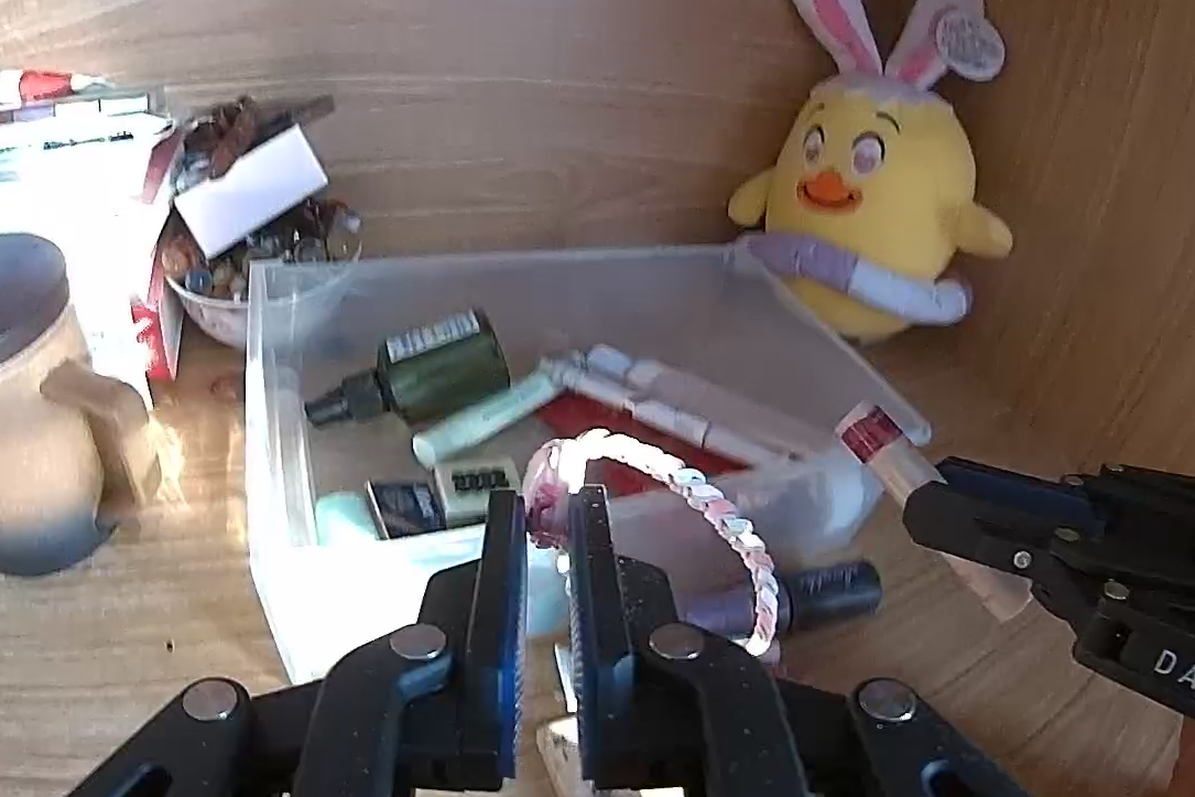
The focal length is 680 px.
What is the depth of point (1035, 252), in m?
0.376
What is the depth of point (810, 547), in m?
0.276
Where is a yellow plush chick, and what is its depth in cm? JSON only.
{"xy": [866, 205], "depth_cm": 37.7}
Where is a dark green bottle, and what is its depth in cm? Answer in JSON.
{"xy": [431, 369], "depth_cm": 29.2}
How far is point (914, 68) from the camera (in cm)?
38.9
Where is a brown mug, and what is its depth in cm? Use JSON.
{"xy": [40, 454], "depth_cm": 18.2}
